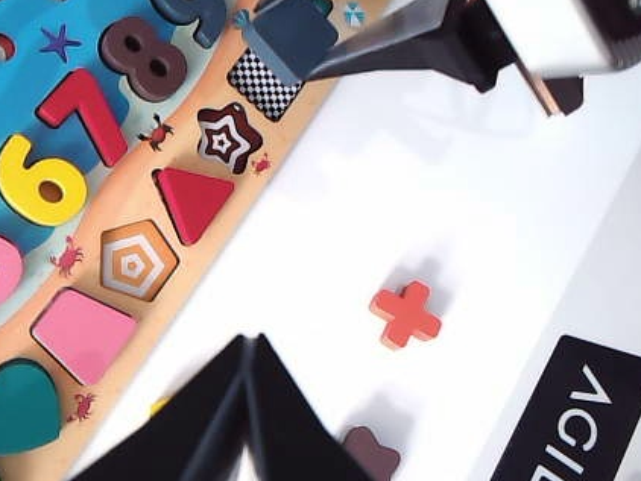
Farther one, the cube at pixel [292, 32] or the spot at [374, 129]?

The spot at [374, 129] lies farther out.

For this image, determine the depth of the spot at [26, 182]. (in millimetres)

It's 289 millimetres away.

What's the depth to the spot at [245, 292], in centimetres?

About 33.7 centimetres from the camera.

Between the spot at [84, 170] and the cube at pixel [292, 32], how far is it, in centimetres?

~11.3 centimetres

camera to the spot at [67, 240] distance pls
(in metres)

0.300 metres, roughly.

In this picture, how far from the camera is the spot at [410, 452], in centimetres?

33.8 centimetres, roughly.

